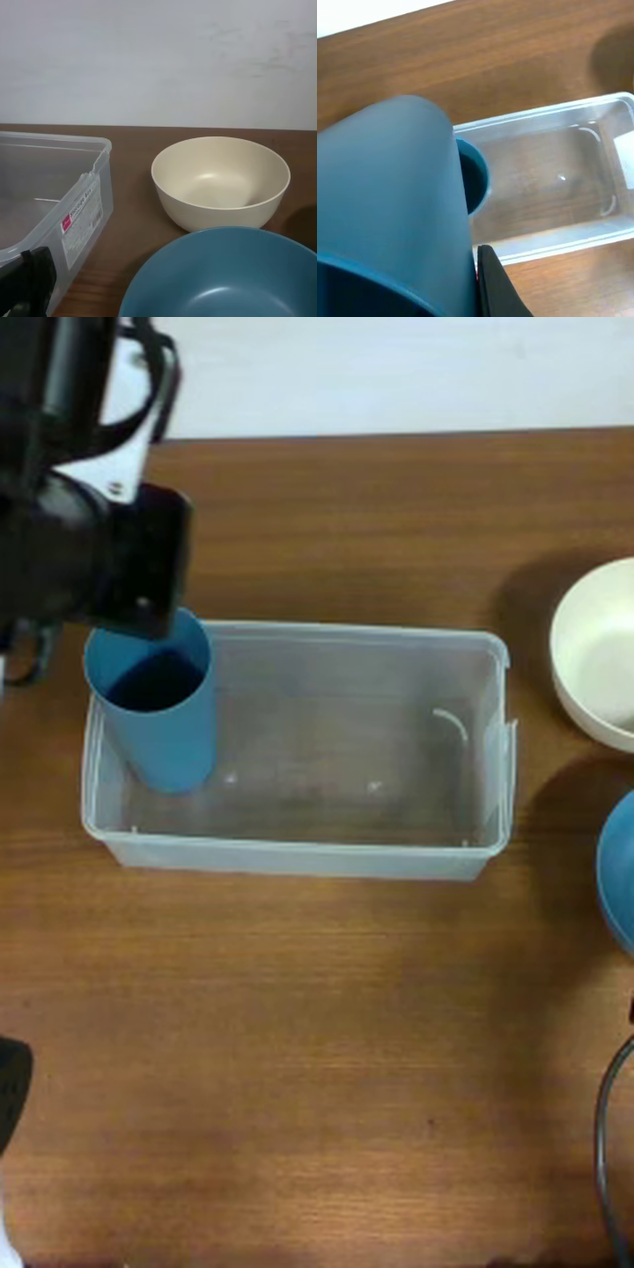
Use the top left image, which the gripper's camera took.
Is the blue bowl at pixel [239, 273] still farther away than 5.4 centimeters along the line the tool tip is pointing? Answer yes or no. Yes.
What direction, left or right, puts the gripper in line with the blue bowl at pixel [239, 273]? Right.
